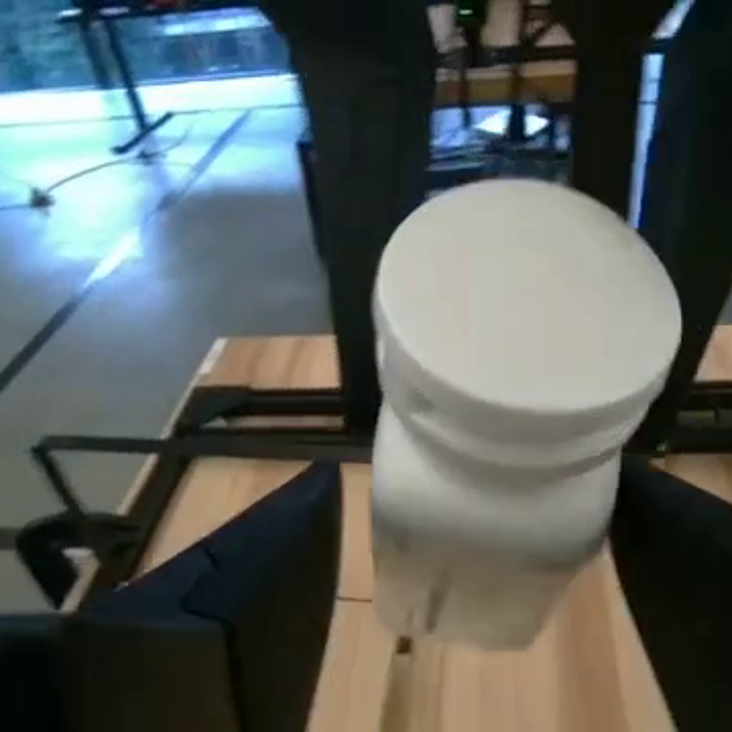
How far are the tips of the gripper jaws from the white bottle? 40 millimetres
